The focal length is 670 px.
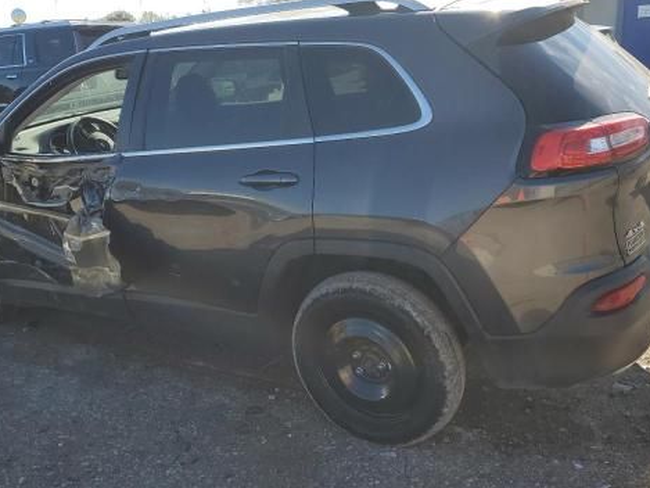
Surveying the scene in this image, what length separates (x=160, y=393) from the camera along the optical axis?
11.3 feet

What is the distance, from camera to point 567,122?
7.78ft

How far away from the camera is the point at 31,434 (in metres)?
3.14

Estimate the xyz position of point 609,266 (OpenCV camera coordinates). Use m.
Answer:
(1.03, 0.08, 2.48)

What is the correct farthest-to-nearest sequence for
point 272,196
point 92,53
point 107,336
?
1. point 107,336
2. point 92,53
3. point 272,196

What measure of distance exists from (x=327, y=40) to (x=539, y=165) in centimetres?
103

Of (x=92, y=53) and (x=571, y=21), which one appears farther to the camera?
(x=92, y=53)

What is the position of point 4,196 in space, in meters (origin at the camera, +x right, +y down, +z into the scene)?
(-1.83, -0.27, 3.76)

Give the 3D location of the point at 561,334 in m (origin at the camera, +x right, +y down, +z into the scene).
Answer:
(0.87, 0.33, 2.51)

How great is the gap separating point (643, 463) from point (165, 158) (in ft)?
7.94

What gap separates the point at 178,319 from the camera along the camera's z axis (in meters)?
3.32

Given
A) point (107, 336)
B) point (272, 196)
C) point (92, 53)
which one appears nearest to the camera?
point (272, 196)

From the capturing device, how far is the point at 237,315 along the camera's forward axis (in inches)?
124

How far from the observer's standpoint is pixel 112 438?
3.10 metres

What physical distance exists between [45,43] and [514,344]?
9.20 m

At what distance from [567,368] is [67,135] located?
3.12m

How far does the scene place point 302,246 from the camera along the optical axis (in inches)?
110

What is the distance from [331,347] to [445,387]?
0.52 meters

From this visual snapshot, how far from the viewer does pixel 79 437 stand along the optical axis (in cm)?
311

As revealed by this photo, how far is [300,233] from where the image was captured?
2788 millimetres

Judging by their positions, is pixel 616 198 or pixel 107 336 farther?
pixel 107 336

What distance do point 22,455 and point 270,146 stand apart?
5.79ft

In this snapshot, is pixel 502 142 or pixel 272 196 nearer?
pixel 502 142
